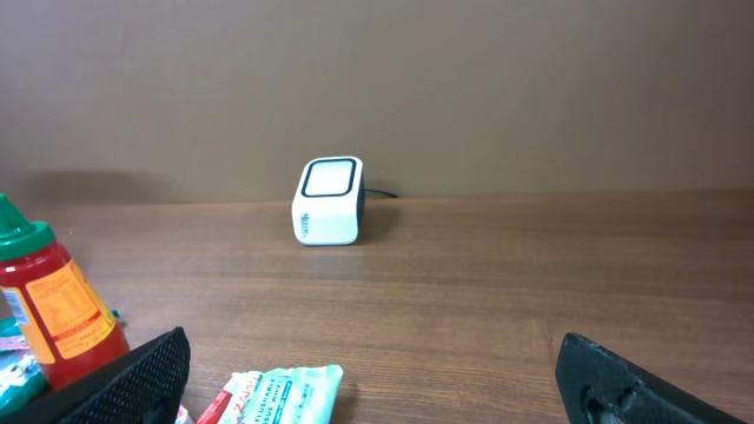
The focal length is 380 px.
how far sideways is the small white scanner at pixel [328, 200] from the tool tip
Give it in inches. 2.5 in left
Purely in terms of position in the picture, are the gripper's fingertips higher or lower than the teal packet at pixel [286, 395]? higher
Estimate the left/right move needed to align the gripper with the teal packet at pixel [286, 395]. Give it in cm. 6.2 cm left
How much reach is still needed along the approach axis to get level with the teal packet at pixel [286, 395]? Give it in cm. 12.0 cm
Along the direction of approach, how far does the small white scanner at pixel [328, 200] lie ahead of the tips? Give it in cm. 39.5 cm
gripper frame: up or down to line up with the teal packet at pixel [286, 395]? down
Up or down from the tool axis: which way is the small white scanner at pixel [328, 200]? down
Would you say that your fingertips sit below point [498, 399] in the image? no
